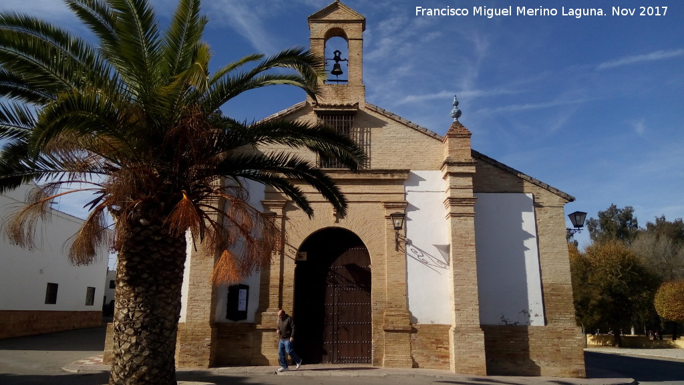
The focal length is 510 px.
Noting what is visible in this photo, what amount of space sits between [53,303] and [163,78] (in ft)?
55.4

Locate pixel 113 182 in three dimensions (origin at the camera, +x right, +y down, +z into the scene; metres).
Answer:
(-2.96, -0.13, 6.62)

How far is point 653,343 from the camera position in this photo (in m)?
26.0

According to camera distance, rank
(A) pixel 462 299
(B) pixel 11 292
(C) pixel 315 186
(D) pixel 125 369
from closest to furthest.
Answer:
(D) pixel 125 369, (C) pixel 315 186, (A) pixel 462 299, (B) pixel 11 292

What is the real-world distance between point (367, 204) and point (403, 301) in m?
2.37

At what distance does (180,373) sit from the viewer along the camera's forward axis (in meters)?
10.0

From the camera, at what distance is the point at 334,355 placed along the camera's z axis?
11516 millimetres

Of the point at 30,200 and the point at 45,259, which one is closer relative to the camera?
the point at 30,200

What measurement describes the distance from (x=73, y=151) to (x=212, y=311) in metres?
5.63

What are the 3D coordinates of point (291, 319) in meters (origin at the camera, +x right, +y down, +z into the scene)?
(-1.05, 2.64, 10.64)

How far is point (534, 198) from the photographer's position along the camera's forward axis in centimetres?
1209

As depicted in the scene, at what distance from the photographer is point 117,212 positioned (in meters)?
7.02

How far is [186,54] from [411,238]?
671 centimetres

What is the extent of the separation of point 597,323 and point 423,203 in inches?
739

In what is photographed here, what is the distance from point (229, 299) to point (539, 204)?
7484 millimetres

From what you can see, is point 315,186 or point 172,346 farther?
point 315,186

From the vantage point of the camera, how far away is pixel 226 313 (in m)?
11.3

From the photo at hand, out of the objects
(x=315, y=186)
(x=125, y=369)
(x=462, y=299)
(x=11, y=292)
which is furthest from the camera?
(x=11, y=292)

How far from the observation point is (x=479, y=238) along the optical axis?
11891 mm

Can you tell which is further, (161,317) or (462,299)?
(462,299)

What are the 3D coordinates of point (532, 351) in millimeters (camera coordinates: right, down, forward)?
(4146, 3461, 11180)

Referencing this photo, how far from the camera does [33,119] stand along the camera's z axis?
23.0 feet

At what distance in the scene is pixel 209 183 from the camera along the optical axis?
7.83m
